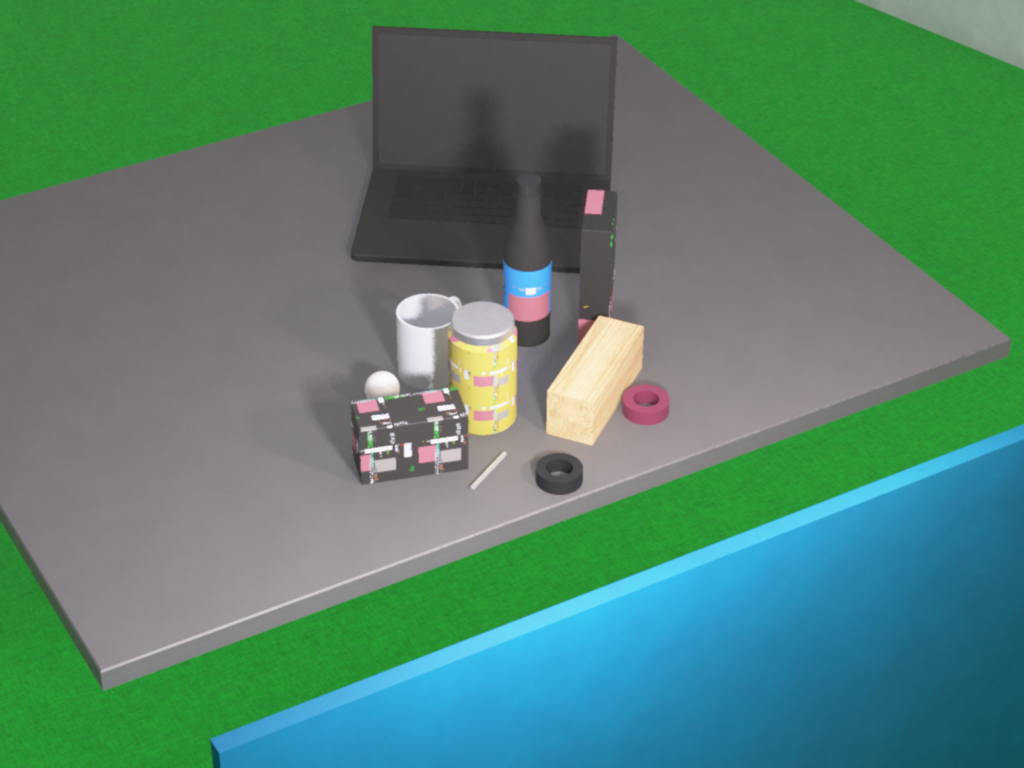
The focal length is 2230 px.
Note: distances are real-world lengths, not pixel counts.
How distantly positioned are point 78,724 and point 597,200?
1392 millimetres

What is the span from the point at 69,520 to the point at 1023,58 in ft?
11.33

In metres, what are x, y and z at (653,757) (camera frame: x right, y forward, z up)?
(0.147, 2.317, -0.388)

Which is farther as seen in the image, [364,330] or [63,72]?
[63,72]

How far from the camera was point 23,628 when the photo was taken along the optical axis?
12.439 ft

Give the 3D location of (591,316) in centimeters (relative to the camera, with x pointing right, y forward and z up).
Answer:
(10.0, 280.8, 8.5)

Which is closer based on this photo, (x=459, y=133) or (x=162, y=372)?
(x=162, y=372)

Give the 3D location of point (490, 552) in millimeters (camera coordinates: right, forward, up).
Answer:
(-38, 3958, -299)

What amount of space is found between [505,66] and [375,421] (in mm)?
715

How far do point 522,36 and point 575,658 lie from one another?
117.6cm

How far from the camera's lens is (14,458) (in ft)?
8.72

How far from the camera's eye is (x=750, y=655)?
230.8 centimetres

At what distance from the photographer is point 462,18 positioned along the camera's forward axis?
5596 mm

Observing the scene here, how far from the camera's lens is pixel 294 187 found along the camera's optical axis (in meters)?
3.15

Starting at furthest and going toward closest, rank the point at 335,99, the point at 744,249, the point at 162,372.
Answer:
1. the point at 335,99
2. the point at 744,249
3. the point at 162,372

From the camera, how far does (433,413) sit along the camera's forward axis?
260.1 cm

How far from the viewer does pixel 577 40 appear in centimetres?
306.9

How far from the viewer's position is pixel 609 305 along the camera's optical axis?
110.05 inches

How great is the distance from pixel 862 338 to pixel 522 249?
463 mm

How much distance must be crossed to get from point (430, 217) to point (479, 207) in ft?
0.24

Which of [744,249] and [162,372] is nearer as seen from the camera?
[162,372]

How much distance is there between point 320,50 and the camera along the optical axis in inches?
214.75

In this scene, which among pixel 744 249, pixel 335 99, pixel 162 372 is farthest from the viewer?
pixel 335 99
